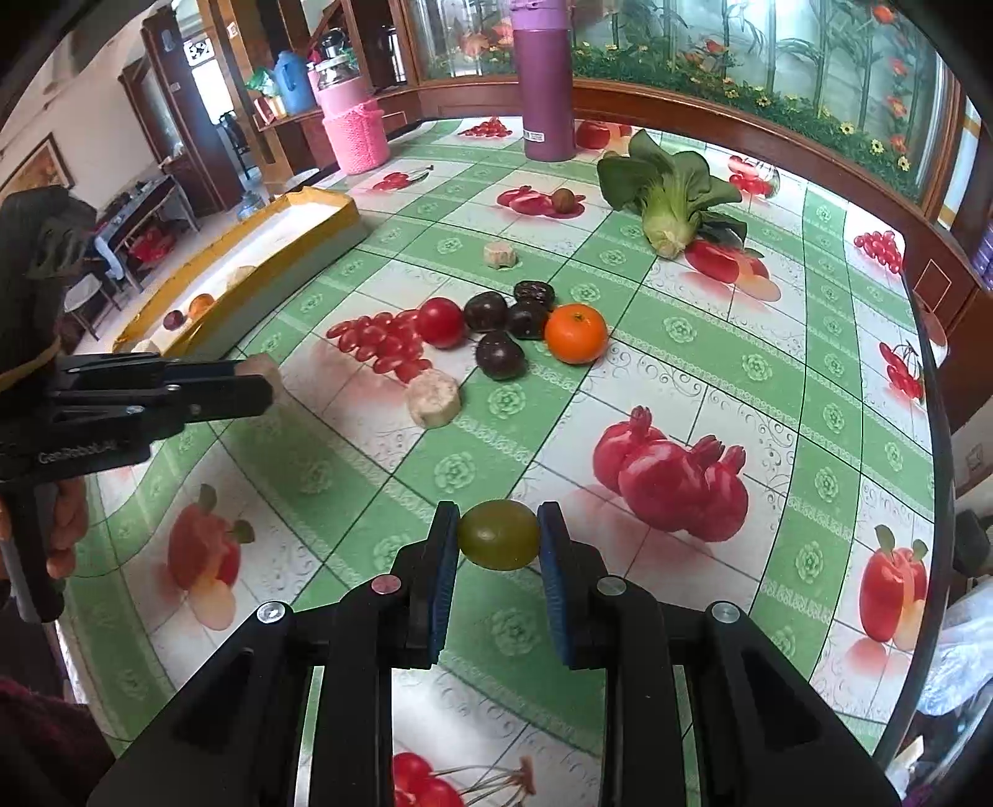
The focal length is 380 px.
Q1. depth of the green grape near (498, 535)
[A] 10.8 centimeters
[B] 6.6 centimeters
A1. [A] 10.8 centimeters

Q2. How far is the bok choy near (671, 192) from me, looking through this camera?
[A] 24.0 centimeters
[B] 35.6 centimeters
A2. [A] 24.0 centimeters

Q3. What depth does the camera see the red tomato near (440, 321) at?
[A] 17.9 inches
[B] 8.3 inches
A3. [B] 8.3 inches

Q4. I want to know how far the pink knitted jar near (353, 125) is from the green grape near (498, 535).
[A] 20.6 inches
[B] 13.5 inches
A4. [A] 20.6 inches

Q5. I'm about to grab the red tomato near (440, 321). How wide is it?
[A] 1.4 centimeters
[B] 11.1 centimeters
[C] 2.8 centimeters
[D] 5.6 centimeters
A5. [C] 2.8 centimeters

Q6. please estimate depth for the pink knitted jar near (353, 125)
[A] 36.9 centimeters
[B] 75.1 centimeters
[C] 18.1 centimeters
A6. [A] 36.9 centimeters

